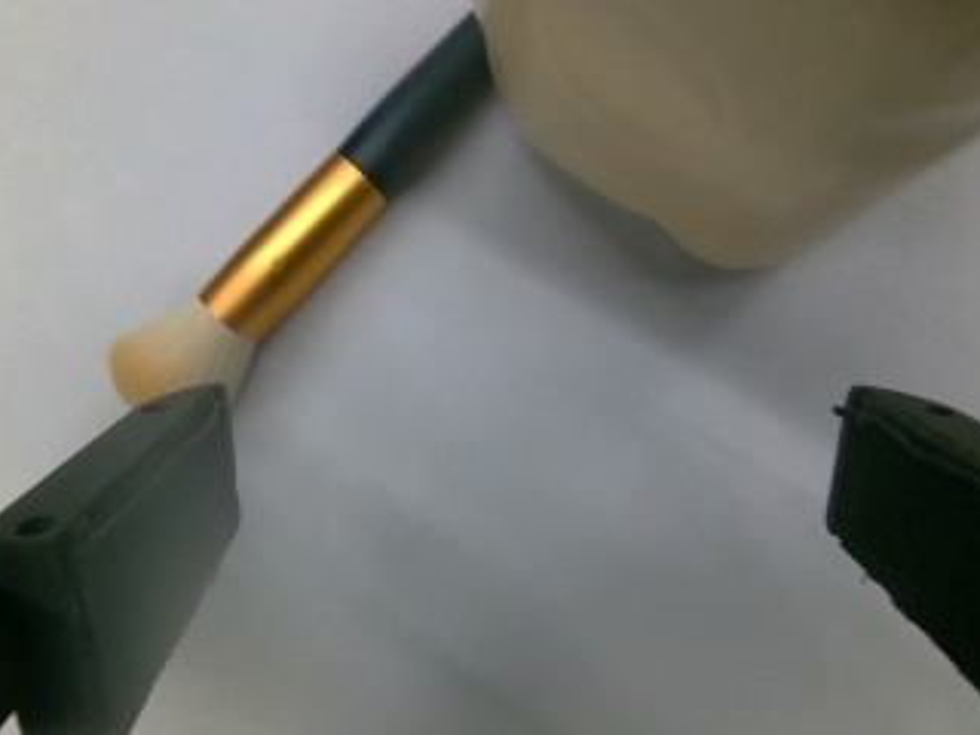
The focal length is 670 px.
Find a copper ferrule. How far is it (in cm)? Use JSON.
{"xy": [271, 274], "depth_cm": 14.9}
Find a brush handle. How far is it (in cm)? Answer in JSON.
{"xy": [402, 130], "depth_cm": 15.1}
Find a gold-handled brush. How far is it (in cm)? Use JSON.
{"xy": [188, 347], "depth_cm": 14.3}
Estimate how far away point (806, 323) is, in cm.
14.8
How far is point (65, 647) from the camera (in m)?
0.056
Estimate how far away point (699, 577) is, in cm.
14.7
